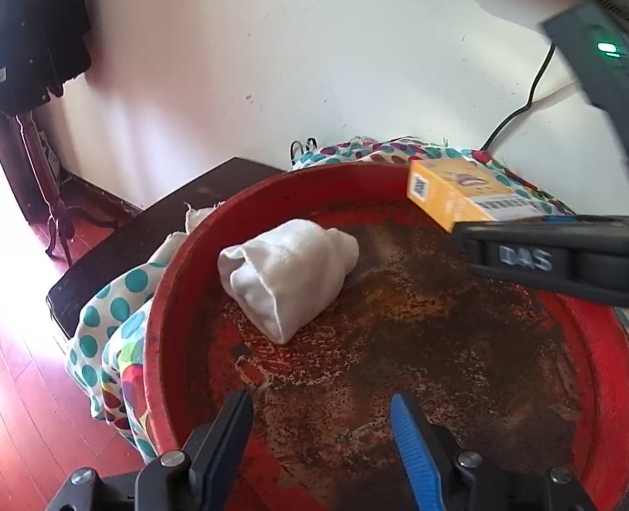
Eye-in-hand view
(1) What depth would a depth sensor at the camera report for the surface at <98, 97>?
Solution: 35.0 in
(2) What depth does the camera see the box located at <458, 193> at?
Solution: 7.0 in
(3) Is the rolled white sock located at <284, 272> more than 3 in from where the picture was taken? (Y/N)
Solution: Y
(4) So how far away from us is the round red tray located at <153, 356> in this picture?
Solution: 4.9 in
